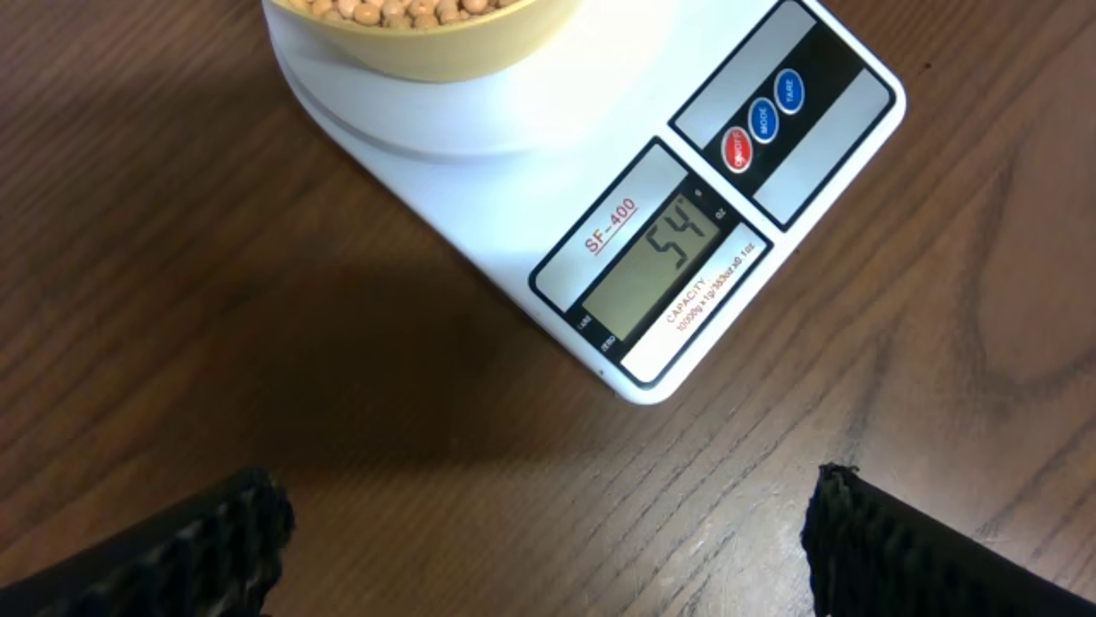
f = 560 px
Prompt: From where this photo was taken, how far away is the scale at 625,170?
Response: 187mm

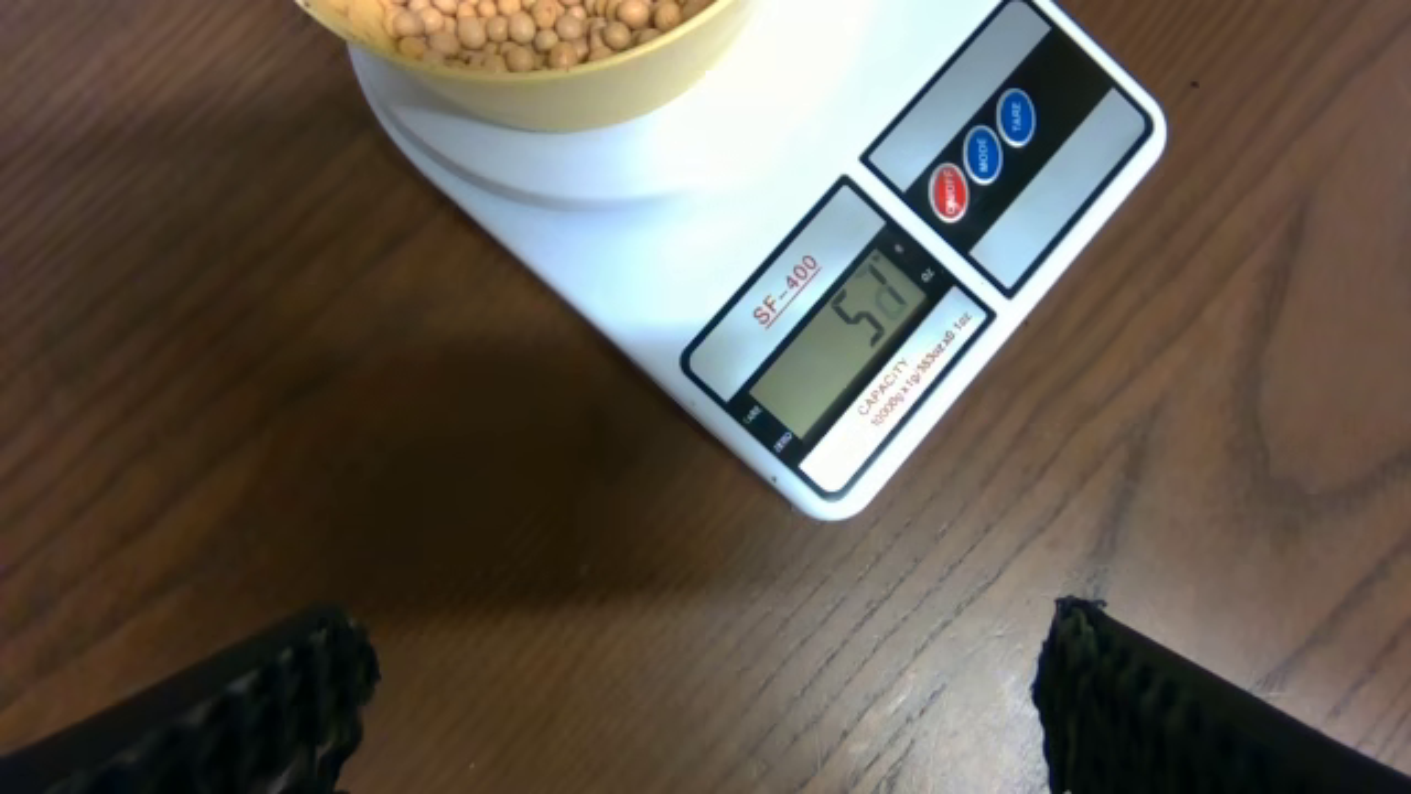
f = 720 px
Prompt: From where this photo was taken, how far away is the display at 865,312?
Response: 187mm

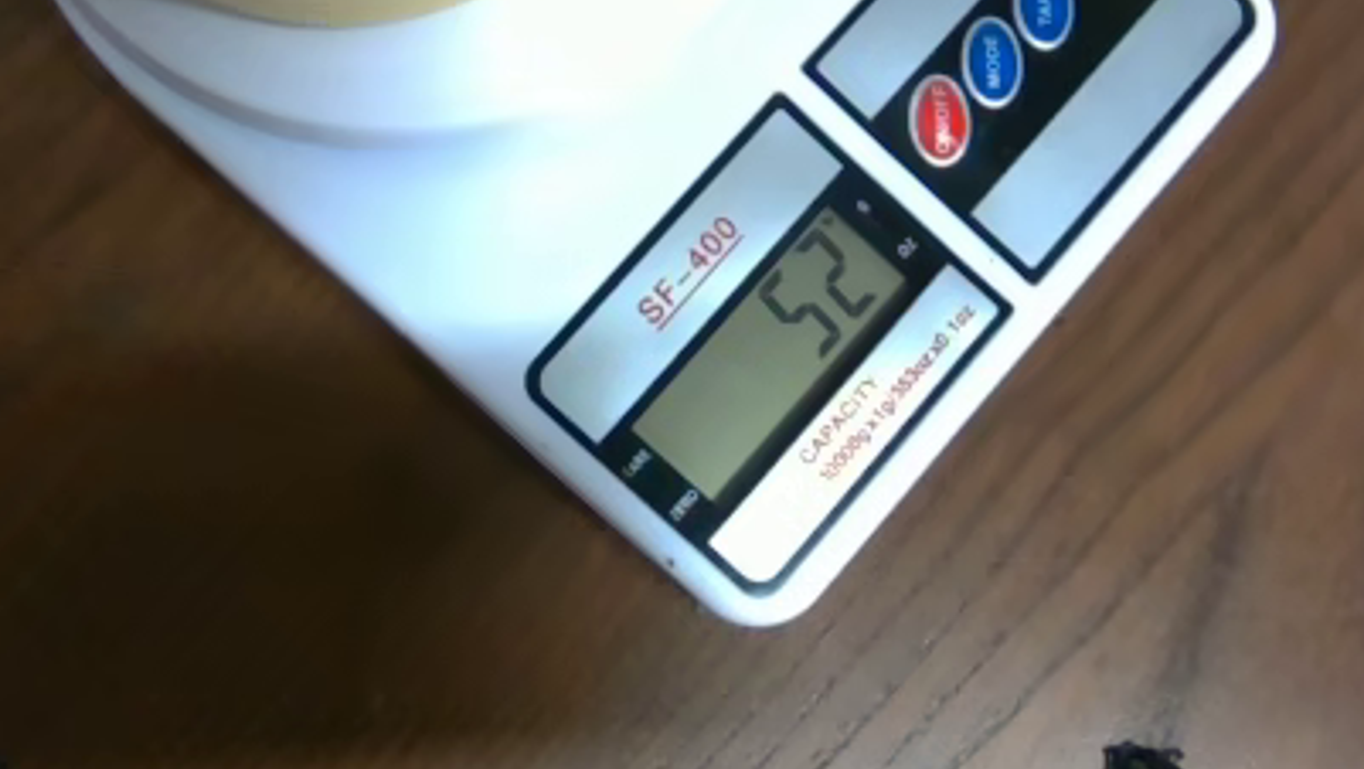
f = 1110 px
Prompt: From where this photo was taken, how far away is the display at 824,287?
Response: 188mm

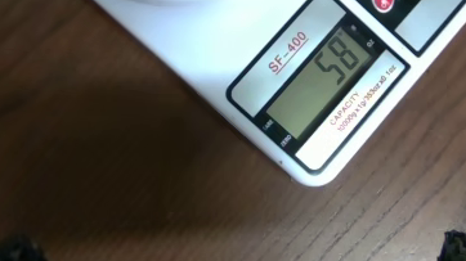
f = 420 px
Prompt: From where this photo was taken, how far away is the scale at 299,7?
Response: 188mm

